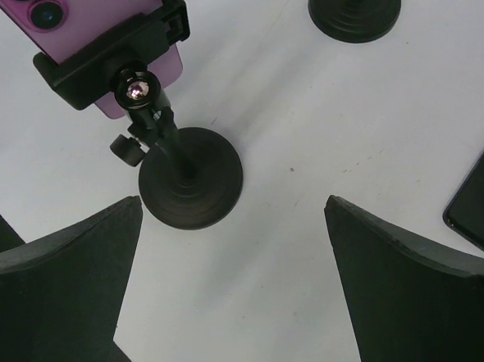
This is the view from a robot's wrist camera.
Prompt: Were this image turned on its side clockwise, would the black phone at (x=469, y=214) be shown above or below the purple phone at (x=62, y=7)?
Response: below

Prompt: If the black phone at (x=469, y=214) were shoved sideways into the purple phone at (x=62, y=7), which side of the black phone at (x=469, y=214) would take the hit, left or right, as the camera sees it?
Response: left

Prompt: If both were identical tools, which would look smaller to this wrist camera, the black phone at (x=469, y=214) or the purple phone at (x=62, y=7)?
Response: the black phone

